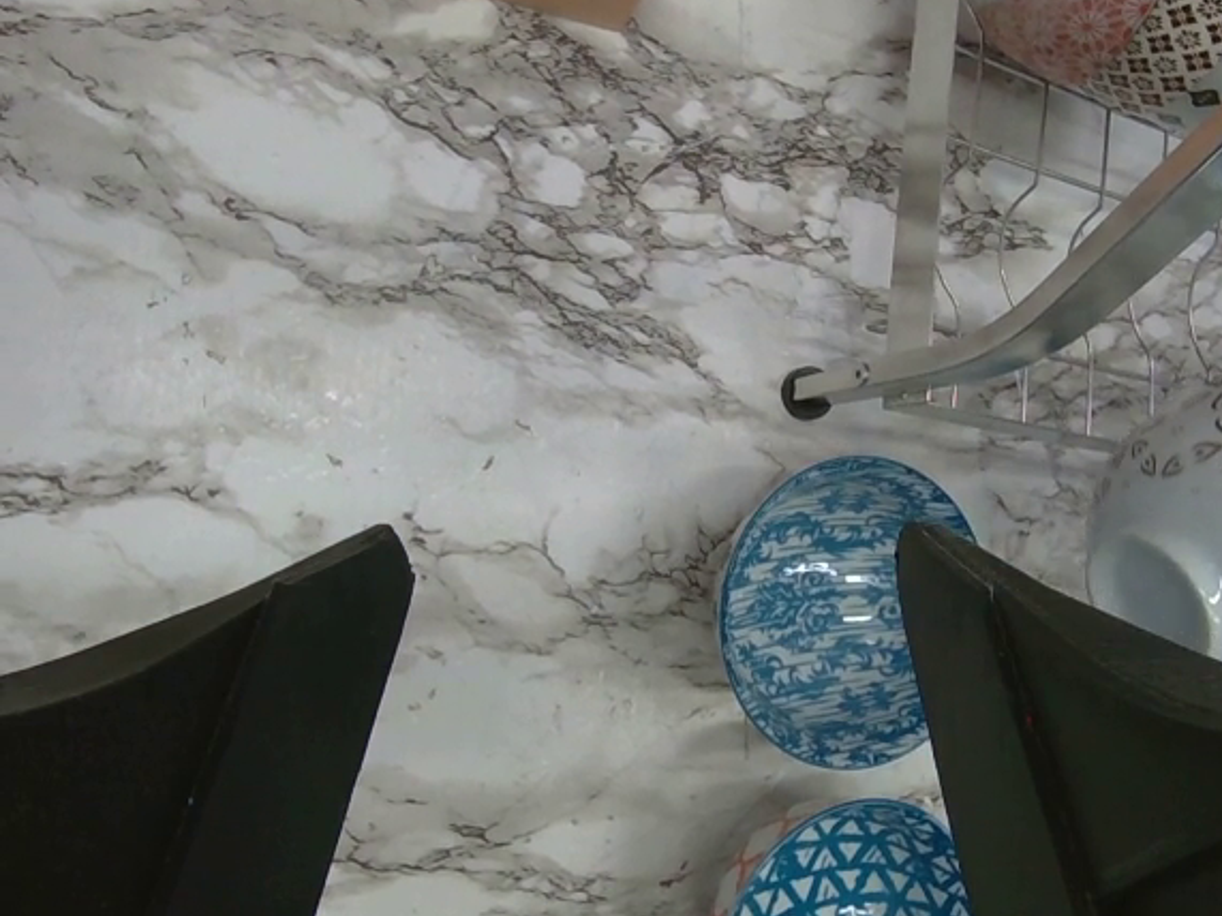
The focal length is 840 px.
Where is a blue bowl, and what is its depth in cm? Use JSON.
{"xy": [810, 623], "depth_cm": 36.4}
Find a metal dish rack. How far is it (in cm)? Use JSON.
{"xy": [1066, 285], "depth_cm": 22.4}
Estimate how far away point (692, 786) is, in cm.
35.2
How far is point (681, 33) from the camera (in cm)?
36.4
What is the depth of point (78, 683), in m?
0.08
